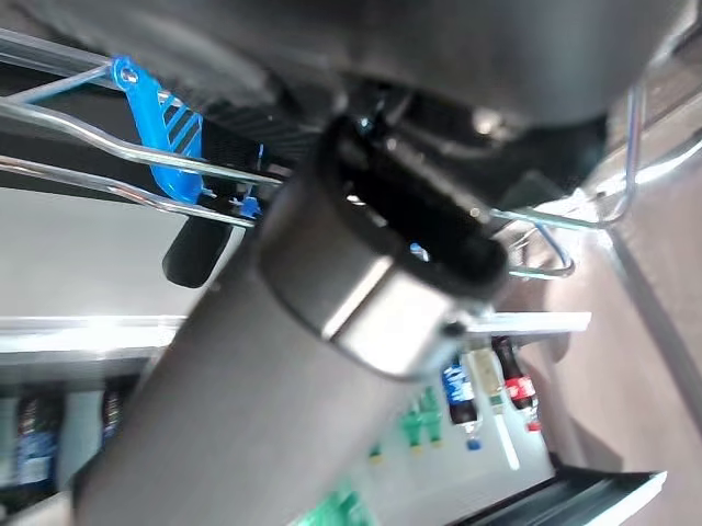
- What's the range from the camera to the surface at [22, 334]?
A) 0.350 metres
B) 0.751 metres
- A
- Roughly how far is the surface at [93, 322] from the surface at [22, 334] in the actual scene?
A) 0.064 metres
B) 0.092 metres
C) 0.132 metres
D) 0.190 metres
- A
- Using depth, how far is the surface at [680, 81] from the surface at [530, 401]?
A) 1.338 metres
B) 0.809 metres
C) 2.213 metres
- B
